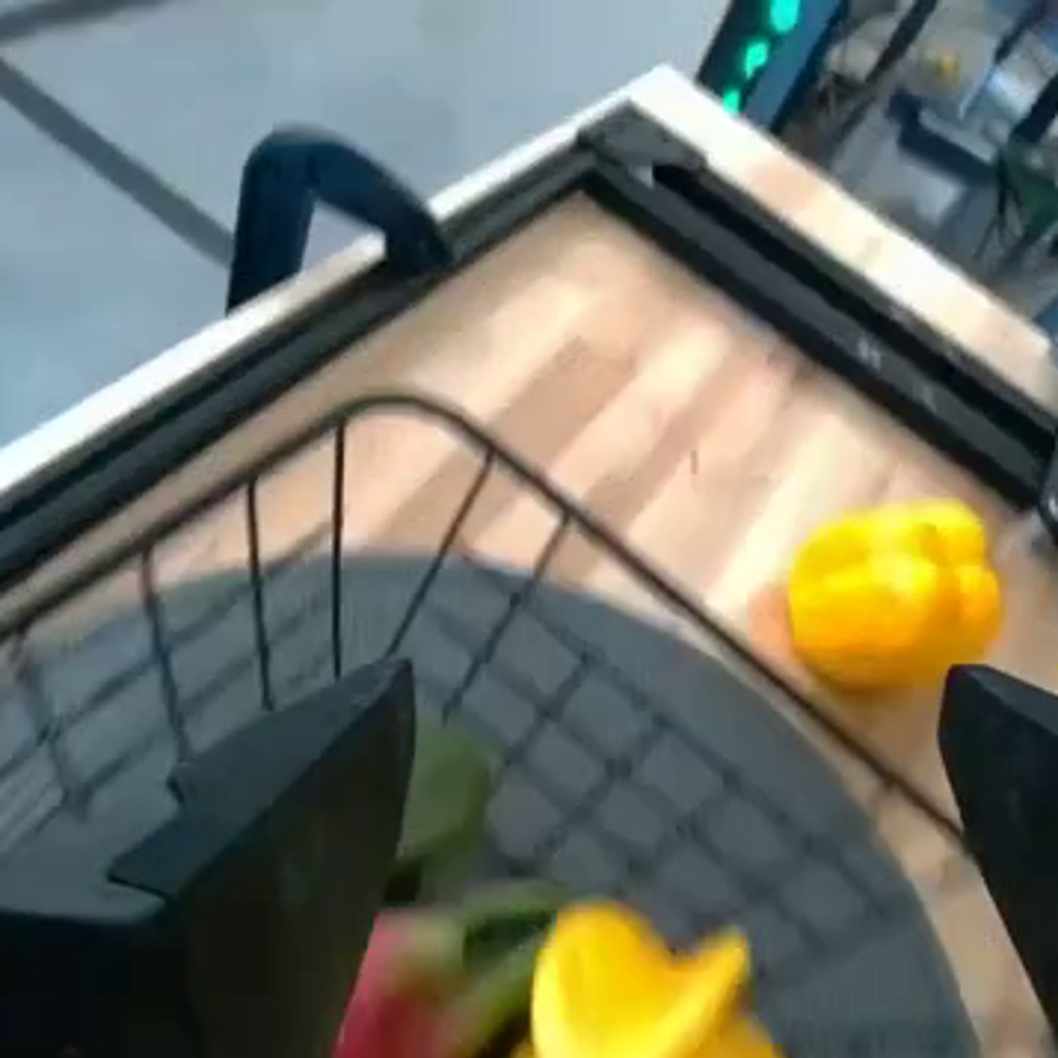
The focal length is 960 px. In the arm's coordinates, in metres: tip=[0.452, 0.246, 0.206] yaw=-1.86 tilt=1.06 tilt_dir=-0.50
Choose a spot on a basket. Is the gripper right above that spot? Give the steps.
Basket: pixel (694, 798)
Going straight down, the gripper lands at: (418, 1023)
Gap right in the image ~ 0.101 m
Gap up in the image ~ 0.093 m
Image right, in the arm's axes = (cos(yaw), sin(yaw)) = (cos(-1.86), sin(-1.86)) = (-0.285, -0.958)
Image up, in the arm's axes = (-sin(yaw), cos(yaw)) = (0.958, -0.285)
Move = gap right * image right + gap up * image up = 0.101 * (-0.285, -0.958) + 0.093 * (0.958, -0.285) = (0.060, -0.123) m
New position = tip + move = (0.452, 0.246) + (0.060, -0.123) = (0.512, 0.123) m
Length of the move = sqrt(0.060**2 + (-0.123)**2) = 0.137 m
Lined up (within 0.02 m)? 0.137 >= 0.02, so no
